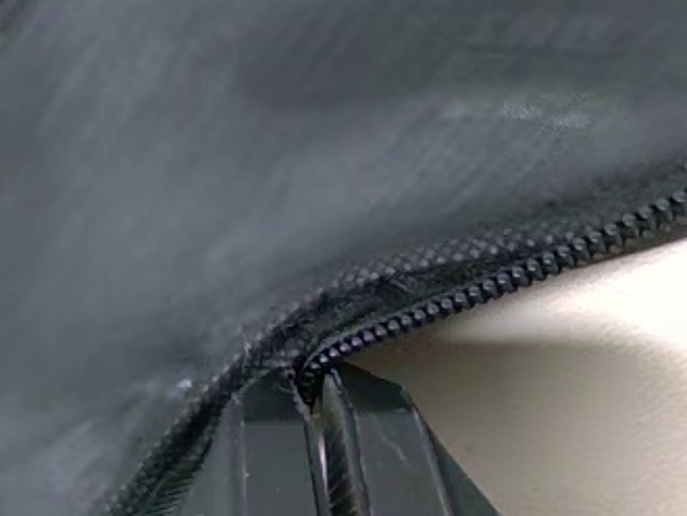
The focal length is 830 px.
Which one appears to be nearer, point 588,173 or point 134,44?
point 588,173

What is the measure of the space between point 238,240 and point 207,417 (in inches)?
0.98

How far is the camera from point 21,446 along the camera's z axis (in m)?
0.120

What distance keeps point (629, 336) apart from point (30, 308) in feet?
0.291

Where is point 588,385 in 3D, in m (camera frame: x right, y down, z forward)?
(0.029, 0.016, 0.102)

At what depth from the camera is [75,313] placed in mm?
122

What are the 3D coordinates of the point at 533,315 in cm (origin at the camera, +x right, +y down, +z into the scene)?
(2.2, 0.7, 10.0)

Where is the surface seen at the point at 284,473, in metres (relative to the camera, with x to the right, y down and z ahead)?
(-0.005, 0.019, 0.071)

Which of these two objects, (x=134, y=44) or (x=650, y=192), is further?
(x=134, y=44)

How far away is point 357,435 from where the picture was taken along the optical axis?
76 mm

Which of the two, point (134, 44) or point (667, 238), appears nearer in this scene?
point (667, 238)

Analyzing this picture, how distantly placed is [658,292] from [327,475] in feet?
0.152

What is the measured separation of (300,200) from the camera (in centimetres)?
10.8

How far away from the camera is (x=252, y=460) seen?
0.072 meters

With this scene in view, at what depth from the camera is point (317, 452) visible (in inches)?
2.94

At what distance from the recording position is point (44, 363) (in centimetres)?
12.3

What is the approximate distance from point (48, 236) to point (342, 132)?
0.177 feet

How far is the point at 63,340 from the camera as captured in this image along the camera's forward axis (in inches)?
4.80

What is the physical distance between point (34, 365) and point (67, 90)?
1.87 inches

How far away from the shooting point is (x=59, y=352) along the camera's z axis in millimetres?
122

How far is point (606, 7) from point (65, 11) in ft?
0.294
